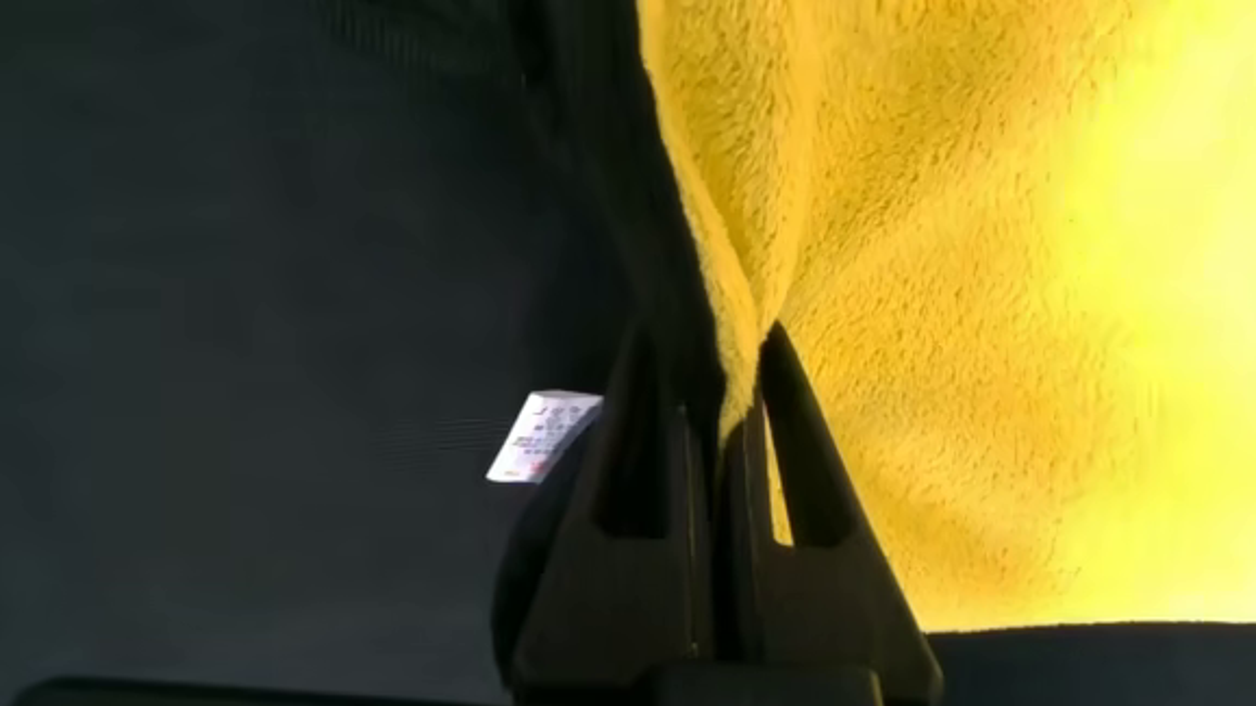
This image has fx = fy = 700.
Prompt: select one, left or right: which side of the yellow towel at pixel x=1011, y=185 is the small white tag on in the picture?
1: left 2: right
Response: 1

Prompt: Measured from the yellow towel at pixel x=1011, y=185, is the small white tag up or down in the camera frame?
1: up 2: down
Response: 2

